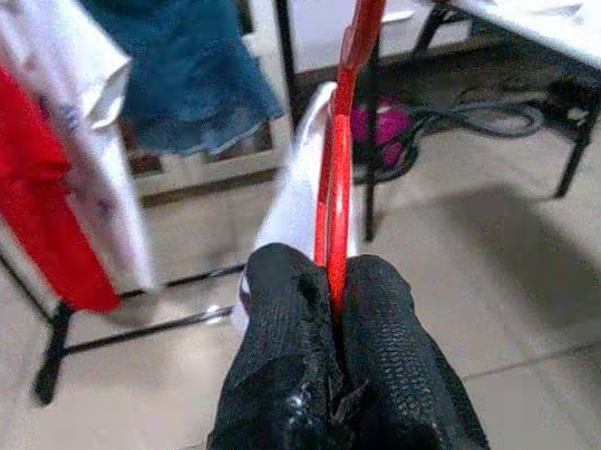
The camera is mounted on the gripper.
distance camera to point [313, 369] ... 6.0 cm.
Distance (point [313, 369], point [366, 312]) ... 1.6 cm.
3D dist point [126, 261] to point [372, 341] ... 83.3 cm.
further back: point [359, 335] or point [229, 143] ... Point [229, 143].
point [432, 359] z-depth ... 6.4 cm.
